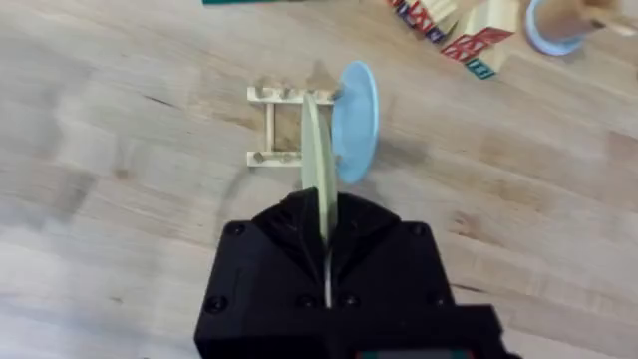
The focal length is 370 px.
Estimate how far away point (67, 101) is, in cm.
36.9
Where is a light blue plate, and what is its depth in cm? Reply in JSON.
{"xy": [355, 111], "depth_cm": 33.7}
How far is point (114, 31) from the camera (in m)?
0.376
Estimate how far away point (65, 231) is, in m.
0.369
